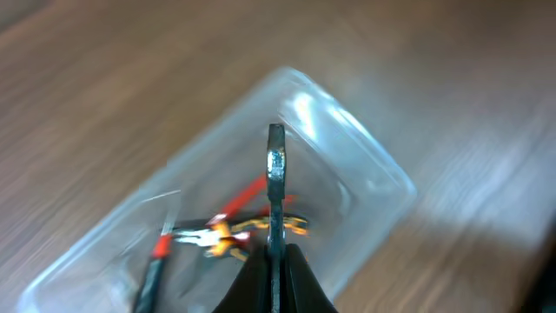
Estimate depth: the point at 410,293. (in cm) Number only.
34.9
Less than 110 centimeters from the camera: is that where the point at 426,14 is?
yes
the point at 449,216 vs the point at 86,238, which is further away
point at 449,216
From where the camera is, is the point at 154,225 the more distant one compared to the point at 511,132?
no
